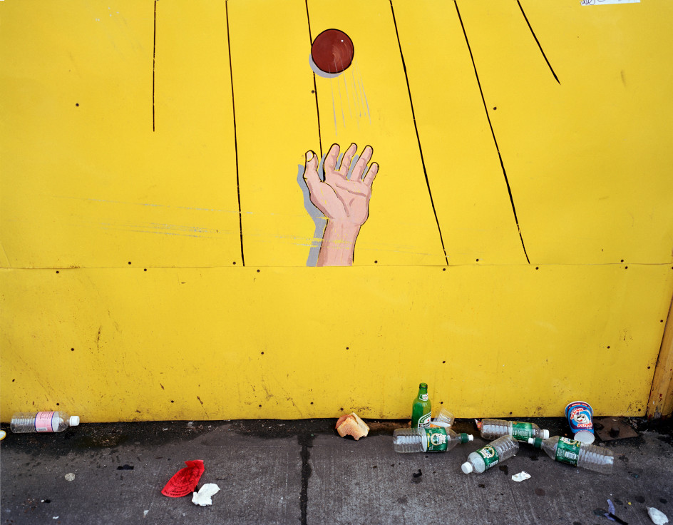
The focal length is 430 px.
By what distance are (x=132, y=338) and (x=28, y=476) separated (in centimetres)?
80

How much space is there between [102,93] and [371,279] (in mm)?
1645

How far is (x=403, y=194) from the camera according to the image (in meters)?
2.23

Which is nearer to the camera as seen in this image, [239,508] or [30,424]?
[239,508]

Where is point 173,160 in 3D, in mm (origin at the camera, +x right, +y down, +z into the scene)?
(-826, -515, 2176)

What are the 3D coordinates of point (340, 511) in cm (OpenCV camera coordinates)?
(2, 114, 197)

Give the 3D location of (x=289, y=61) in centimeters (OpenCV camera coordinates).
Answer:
(-23, -98, 210)

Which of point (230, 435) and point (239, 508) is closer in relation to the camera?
point (239, 508)

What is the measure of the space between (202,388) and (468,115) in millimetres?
2081

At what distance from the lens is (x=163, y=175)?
219cm

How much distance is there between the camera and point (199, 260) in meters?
2.29

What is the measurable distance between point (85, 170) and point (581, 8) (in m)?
2.57

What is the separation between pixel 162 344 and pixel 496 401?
1.95 metres

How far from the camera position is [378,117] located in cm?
216

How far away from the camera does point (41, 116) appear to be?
83.0 inches

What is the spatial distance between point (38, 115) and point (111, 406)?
1610mm

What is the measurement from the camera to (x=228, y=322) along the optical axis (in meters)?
2.39

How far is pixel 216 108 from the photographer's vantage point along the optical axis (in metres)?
2.13

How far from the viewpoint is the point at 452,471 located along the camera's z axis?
7.14 feet

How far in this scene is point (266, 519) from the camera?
1.93 meters
